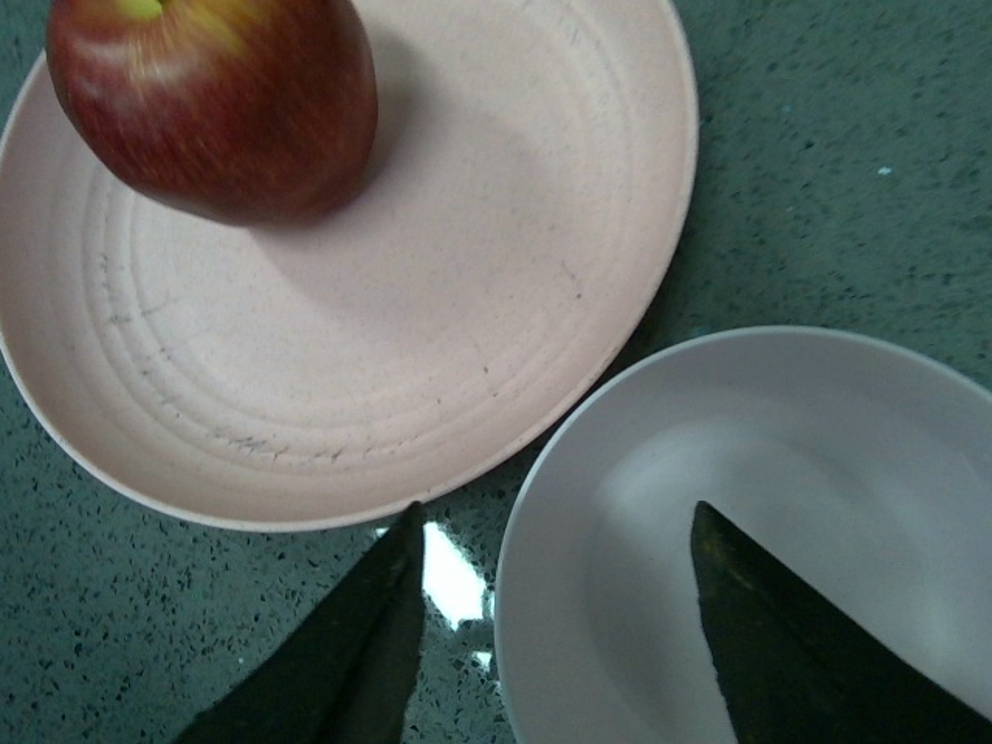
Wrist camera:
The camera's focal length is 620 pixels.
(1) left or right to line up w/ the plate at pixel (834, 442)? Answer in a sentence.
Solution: The plate at pixel (834, 442) is positioned to the gripper's right.
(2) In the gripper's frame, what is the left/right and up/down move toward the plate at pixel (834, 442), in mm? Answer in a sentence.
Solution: To center the plate at pixel (834, 442) on the tool axis, the gripper moves 77 mm to the right and 21 mm down.
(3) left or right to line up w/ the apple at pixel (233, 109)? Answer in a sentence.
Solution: The apple at pixel (233, 109) is positioned to the gripper's left.
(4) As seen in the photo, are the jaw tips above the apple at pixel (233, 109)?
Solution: No.
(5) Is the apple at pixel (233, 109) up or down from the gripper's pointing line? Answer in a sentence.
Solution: To aim directly at the apple at pixel (233, 109), the end effector must shift, in its own frame, up.
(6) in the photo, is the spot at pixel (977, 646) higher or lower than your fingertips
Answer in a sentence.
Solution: In the photo, the spot at pixel (977, 646) appears lower than the fingertips.
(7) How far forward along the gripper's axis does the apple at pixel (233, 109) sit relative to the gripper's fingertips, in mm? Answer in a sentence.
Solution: The gripper's remaining advance to be level with the apple at pixel (233, 109) is 80 mm.
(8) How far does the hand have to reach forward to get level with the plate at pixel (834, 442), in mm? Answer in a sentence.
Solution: The plate at pixel (834, 442) lies ahead of the gripper tips, along the gripper axis, by 50 mm.
